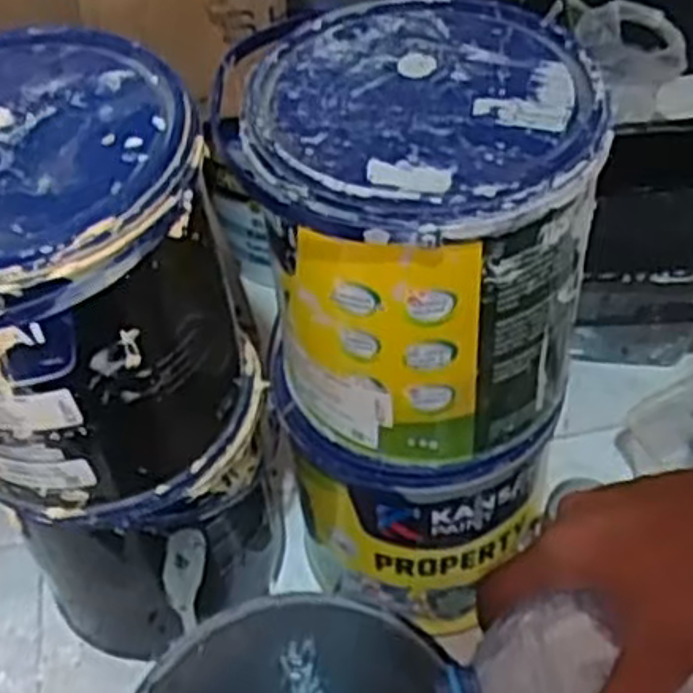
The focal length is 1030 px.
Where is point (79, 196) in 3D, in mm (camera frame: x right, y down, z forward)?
(-120, -67, 463)

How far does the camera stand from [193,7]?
716 mm

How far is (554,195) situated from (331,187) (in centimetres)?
10.2

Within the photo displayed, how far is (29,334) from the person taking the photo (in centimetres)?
47.5

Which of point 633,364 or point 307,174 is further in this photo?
point 633,364

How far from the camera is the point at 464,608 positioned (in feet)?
2.336

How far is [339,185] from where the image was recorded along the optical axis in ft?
1.516

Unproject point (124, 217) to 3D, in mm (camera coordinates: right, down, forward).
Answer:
(-99, -58, 457)

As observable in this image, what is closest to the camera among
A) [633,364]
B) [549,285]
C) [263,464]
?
[549,285]

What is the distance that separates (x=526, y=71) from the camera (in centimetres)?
51.5

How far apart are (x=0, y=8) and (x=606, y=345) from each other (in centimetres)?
54.2

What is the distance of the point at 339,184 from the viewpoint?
46.3cm

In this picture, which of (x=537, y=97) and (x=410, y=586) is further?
(x=410, y=586)

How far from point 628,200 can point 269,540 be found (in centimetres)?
43.8

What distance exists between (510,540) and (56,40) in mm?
408

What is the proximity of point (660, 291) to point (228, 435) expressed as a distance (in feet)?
1.178

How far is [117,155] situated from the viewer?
1.572 ft

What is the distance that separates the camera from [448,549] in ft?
2.140

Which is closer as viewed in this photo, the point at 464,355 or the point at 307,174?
the point at 307,174

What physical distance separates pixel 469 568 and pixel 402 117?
0.316 m

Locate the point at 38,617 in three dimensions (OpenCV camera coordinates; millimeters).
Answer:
(-223, 197, 759)

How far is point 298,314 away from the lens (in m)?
0.553

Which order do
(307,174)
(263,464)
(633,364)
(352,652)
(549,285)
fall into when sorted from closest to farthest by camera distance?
1. (307,174)
2. (549,285)
3. (352,652)
4. (263,464)
5. (633,364)
